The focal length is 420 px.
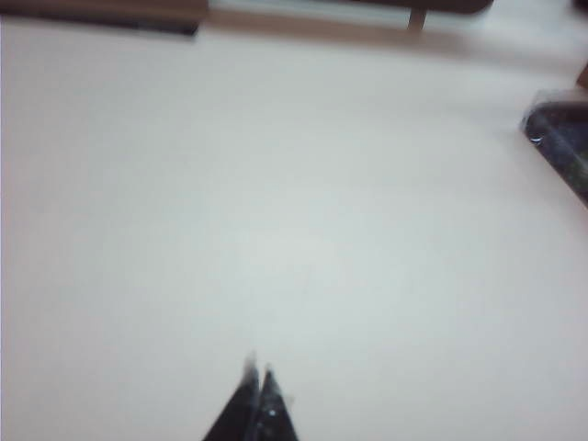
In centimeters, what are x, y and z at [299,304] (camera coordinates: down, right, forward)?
(6.0, 0.0, 29.1)

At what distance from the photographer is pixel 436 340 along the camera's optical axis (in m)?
0.280

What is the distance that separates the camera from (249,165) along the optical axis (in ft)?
1.302

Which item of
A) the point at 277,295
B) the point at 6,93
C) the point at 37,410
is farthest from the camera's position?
the point at 6,93

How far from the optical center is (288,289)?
0.983 feet

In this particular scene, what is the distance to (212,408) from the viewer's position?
0.237 metres

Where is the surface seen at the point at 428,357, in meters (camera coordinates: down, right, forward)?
(0.089, 0.083, 0.270)

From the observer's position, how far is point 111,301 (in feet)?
0.923

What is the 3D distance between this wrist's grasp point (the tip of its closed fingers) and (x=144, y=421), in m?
0.170

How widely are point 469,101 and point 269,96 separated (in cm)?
24.8

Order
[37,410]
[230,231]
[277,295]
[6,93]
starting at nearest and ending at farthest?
[37,410] → [277,295] → [230,231] → [6,93]

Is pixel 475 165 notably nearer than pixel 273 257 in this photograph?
No

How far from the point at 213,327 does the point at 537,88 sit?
20.92 inches

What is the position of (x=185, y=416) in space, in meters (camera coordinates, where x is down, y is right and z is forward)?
(0.109, -0.063, 0.232)

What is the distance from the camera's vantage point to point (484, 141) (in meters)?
0.460

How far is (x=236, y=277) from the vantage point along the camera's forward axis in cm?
30.3

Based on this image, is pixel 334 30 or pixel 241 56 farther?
pixel 334 30

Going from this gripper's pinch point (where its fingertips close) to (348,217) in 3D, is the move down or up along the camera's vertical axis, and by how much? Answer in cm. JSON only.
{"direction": "up", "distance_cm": 3.9}

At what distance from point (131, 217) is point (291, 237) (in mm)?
130

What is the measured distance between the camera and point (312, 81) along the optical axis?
1.713ft

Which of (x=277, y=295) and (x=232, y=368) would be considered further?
(x=277, y=295)

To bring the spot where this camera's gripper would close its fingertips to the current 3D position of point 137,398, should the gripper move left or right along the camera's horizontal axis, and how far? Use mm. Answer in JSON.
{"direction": "left", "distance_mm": 83}

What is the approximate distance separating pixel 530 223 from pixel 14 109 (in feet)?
1.681

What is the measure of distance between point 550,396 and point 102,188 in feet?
1.195

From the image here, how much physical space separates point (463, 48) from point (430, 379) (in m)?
0.539

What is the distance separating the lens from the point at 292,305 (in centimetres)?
29.0

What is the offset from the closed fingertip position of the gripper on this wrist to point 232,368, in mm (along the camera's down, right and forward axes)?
(54, -31, 159)
